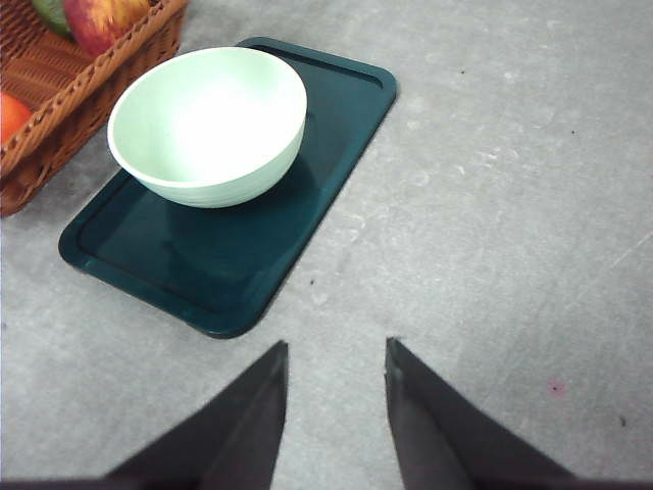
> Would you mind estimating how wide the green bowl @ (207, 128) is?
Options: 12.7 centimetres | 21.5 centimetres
12.7 centimetres
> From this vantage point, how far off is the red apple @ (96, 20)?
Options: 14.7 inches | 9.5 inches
14.7 inches
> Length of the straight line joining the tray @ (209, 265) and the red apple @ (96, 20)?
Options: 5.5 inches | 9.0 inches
9.0 inches
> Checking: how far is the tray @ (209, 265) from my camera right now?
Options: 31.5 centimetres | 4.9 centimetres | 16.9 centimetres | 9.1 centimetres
31.5 centimetres
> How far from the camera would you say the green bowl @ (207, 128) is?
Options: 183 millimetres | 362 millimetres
362 millimetres
